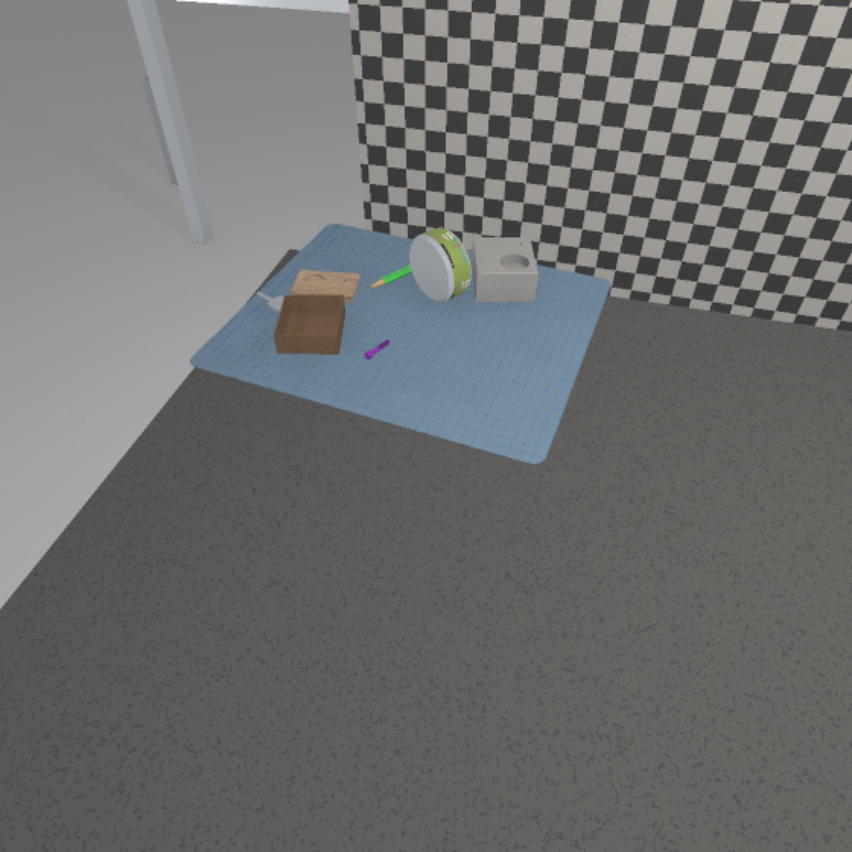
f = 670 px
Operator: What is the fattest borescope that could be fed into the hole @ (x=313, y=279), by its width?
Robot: 26 mm
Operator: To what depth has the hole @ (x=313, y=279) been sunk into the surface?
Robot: 4 mm
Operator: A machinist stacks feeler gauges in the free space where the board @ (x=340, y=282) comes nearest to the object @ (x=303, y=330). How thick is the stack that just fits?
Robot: 24 mm
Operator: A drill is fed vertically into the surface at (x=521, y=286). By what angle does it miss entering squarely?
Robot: 90 deg
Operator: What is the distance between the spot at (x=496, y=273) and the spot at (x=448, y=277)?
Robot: 66 mm
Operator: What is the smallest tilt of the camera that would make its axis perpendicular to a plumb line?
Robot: 45 deg
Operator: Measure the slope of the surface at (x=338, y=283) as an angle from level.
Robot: 0 deg
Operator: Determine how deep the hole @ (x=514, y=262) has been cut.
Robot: 12 mm
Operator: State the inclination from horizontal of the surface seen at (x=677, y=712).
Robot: 0 deg
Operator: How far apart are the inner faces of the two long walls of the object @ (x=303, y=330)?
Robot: 68 mm
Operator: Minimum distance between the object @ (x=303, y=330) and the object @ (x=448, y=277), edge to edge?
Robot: 98 mm
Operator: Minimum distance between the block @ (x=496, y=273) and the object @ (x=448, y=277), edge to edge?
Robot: 8 mm
